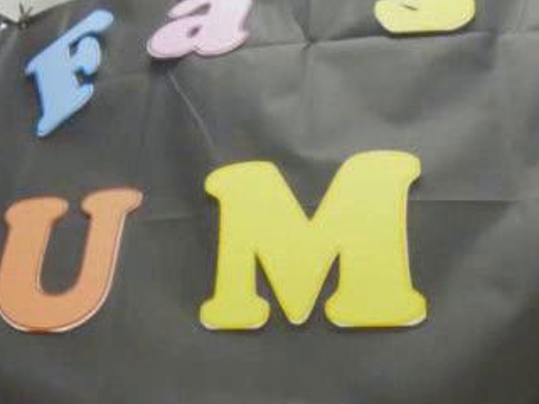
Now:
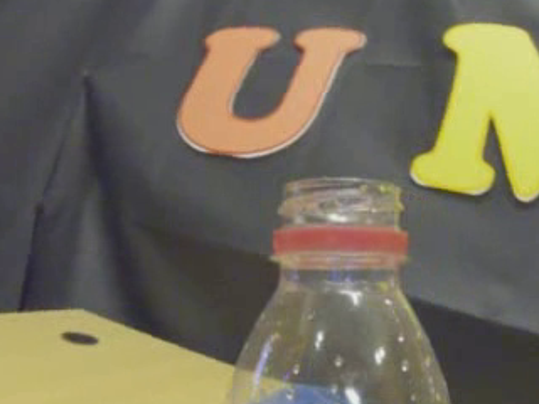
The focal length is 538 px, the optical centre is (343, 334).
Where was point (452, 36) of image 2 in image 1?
[211, 181]
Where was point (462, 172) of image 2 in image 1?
[242, 310]
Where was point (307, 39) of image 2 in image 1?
[92, 204]
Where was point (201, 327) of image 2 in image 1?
out of view
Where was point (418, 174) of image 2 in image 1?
[207, 319]
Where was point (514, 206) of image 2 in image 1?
[291, 330]
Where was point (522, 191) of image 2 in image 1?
[295, 315]
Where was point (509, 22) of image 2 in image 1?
[258, 157]
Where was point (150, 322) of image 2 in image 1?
out of view
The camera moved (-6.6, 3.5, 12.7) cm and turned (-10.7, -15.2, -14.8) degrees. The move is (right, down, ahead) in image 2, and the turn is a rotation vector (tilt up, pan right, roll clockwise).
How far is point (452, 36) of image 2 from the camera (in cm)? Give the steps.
Match in image 1: (211, 181)
Lens distortion: too large to triangulate
Depth by eye ≈ 65.7 cm
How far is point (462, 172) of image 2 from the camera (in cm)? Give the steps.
Match in image 1: (242, 310)
Lens distortion: too large to triangulate
Depth by eye ≈ 64.9 cm
